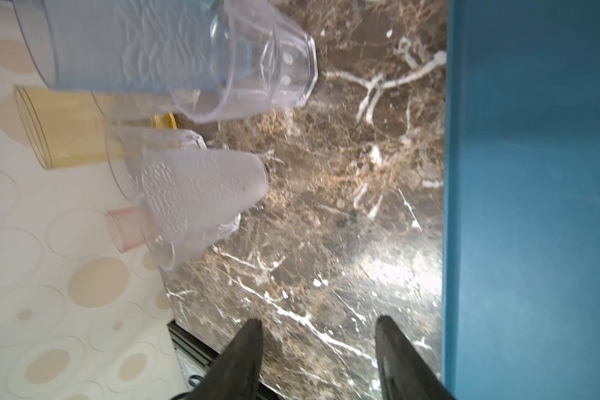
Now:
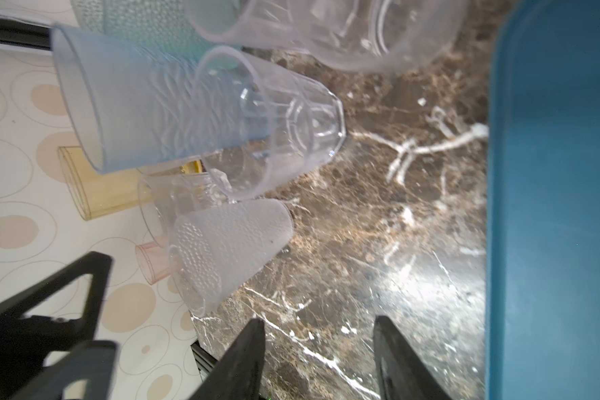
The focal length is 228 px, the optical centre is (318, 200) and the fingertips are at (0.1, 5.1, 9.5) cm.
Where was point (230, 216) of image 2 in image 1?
[201, 158]
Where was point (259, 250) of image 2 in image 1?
[230, 194]
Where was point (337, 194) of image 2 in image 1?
[310, 141]
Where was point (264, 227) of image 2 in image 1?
[236, 173]
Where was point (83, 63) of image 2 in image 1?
out of view
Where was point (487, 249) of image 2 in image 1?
[445, 180]
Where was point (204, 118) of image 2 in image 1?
[170, 43]
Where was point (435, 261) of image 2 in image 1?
[400, 198]
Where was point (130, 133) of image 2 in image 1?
[86, 41]
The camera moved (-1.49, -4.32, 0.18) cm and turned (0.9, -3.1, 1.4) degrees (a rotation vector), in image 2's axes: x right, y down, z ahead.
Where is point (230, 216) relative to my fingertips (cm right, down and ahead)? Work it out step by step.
In image 1: (201, 158)
Lens distortion: small, but non-square pixels can throw off triangulation
Depth by eye ≈ 20.4 cm
Right of the camera = (x - centre x) × depth / focal length = (230 - 318) × 20.4 / 228 = -7.9 cm
Down from the camera = (y - centre y) × depth / focal length = (216 - 200) × 20.4 / 228 = 1.4 cm
Offset = (right, down, depth) - fingertips = (-7.9, 1.4, 20.4) - (0.1, 5.1, 9.5) = (-8.0, -3.7, 10.9) cm
If I closed now, would that point be between the fingertips? no
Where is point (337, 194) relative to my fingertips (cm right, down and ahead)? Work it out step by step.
In image 1: (310, 141)
Lens distortion: small, but non-square pixels can throw off triangulation
Depth by eye ≈ 21.2 cm
Right of the camera = (x - centre x) × depth / focal length = (337 - 318) × 21.2 / 228 = 1.8 cm
Down from the camera = (y - centre y) × depth / focal length = (194 - 200) × 21.2 / 228 = -0.6 cm
Offset = (right, down, depth) - fingertips = (1.8, -0.6, 21.2) - (0.1, 5.1, 9.5) = (1.7, -5.7, 11.7) cm
If I closed now, would that point be between the fingertips? no
